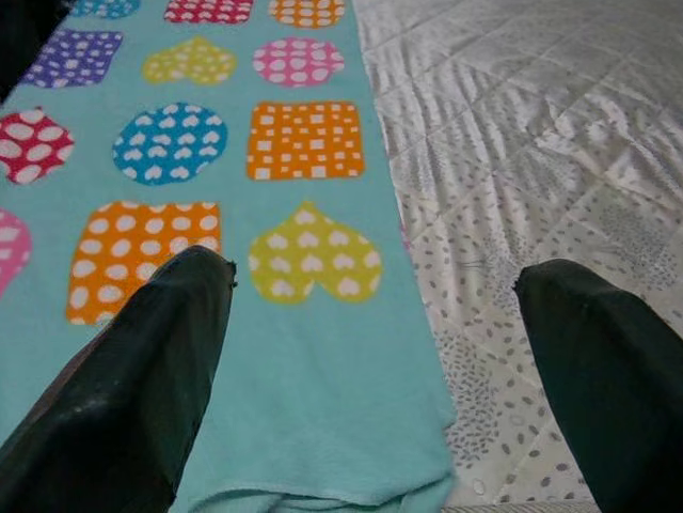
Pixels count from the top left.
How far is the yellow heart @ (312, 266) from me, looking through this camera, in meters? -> About 0.419 meters.
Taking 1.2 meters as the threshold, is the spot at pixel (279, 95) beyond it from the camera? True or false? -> False.
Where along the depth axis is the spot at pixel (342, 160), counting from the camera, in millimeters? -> Roughly 508 millimeters from the viewpoint.
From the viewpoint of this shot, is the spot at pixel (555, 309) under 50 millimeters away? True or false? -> False.
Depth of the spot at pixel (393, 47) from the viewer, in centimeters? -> Looks like 67.3 centimeters.
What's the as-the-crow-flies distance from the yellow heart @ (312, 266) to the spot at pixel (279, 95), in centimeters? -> About 27.7 centimeters, straight-line.
